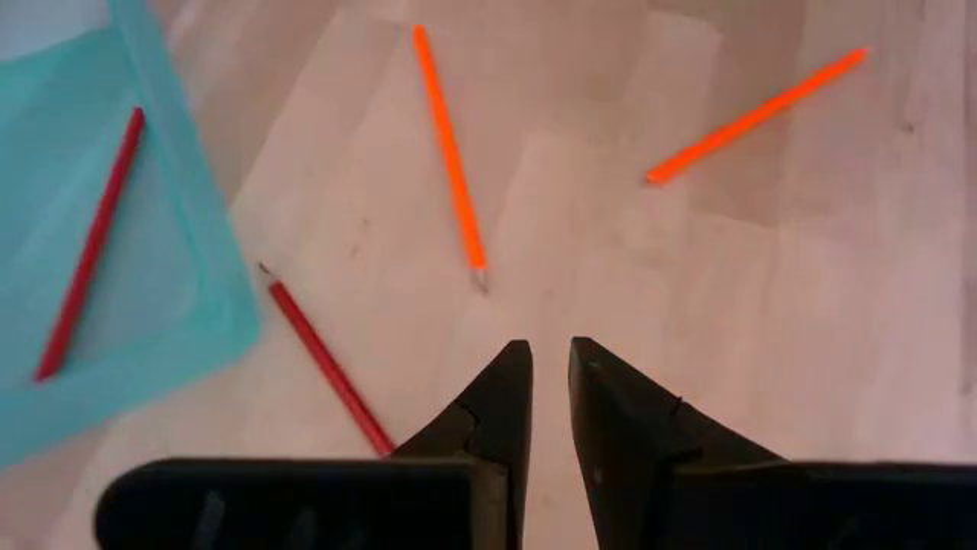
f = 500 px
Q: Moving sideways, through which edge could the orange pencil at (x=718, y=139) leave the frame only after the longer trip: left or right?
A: left
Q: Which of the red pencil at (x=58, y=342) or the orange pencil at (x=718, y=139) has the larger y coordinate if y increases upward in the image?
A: the orange pencil
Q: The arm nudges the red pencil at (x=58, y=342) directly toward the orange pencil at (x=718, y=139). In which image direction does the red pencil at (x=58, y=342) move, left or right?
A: right
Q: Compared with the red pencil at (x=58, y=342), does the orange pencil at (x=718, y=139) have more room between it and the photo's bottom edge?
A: yes
